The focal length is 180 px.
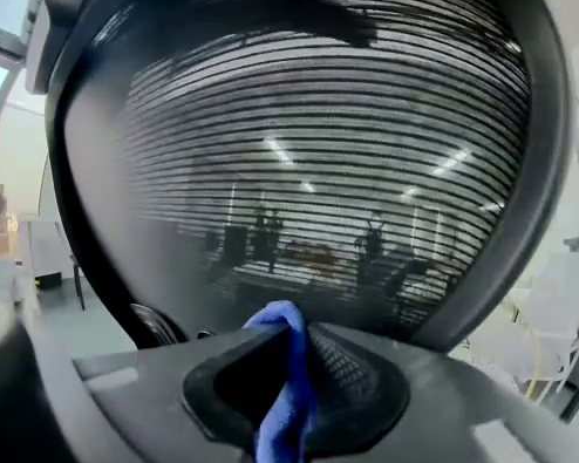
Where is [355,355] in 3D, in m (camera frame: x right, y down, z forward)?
(0.028, 0.054, 0.064)

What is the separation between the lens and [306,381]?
0.09m

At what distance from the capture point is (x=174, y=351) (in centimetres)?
5.6

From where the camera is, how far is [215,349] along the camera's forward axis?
64 mm

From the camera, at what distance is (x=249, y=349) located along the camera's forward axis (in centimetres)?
6.9

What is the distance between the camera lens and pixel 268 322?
10.6 centimetres

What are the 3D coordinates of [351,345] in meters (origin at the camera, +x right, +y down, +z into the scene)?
(0.029, 0.055, 0.073)

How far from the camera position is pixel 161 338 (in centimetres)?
22.2

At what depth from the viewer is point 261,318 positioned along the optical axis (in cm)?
11.0

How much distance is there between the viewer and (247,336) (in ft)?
0.26

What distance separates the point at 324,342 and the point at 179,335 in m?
0.21

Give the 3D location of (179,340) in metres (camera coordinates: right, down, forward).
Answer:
(-0.150, 0.145, 0.197)

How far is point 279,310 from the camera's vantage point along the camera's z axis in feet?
0.35

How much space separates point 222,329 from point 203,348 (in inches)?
4.23
